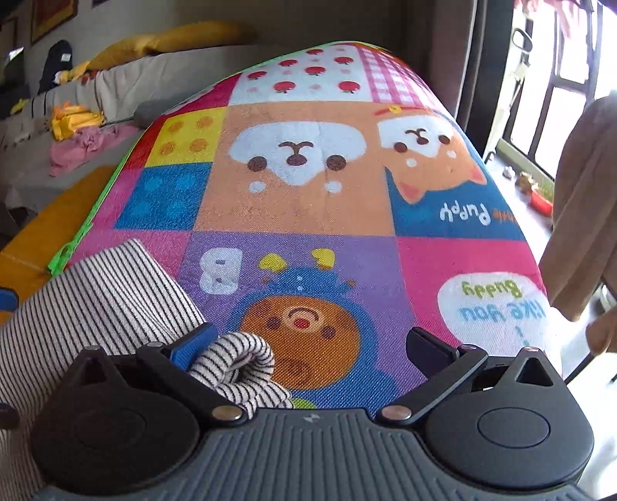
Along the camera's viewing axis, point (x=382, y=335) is 19.2cm out.
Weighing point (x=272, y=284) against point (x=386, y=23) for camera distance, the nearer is point (x=272, y=284).
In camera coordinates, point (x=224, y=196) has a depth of 29.0cm.
